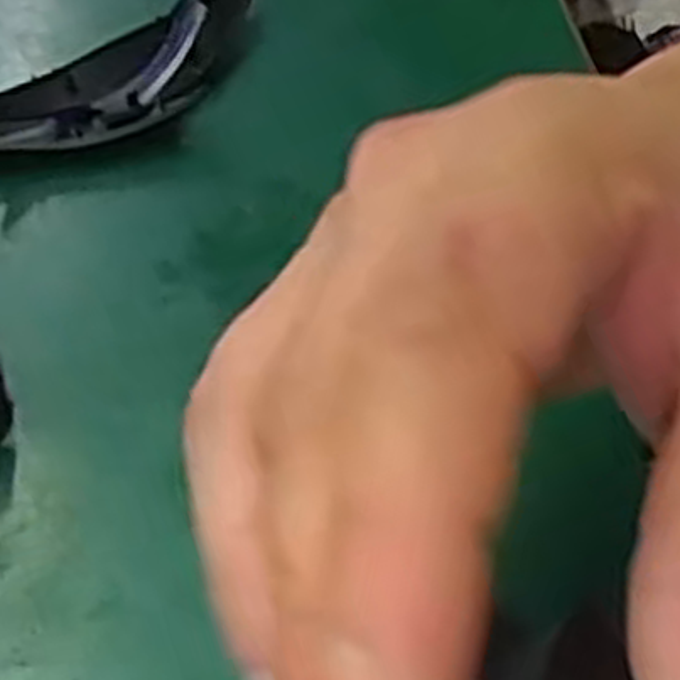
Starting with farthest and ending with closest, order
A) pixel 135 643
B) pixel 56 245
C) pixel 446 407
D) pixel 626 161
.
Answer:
pixel 56 245, pixel 135 643, pixel 626 161, pixel 446 407

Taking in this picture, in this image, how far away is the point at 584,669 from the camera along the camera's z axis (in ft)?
0.58

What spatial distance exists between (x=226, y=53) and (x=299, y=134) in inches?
1.56

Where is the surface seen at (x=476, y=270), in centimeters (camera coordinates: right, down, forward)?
(1.6, -0.8, 15.5)

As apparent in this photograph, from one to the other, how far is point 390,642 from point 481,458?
2.3 centimetres

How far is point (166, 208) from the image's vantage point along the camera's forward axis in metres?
0.37

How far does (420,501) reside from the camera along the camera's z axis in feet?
0.47

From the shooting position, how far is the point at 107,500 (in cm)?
30.5

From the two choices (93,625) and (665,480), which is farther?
(93,625)

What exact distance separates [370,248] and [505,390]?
0.128 feet

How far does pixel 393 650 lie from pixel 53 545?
17.6 cm

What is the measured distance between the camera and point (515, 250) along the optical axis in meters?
0.16

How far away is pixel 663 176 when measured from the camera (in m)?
0.18

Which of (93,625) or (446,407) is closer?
(446,407)

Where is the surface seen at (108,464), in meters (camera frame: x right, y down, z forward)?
(-0.056, 0.030, 0.312)

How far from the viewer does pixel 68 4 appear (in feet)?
1.41

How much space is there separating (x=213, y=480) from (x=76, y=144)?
0.21m

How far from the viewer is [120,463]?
0.31 meters

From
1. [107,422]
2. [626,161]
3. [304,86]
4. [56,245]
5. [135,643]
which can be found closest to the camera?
[626,161]

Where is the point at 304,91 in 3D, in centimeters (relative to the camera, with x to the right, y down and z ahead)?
(-1.1, -7.7, 39.9)

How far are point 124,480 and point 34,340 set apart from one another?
55 mm

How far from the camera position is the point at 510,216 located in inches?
6.40

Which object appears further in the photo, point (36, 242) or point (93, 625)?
point (36, 242)
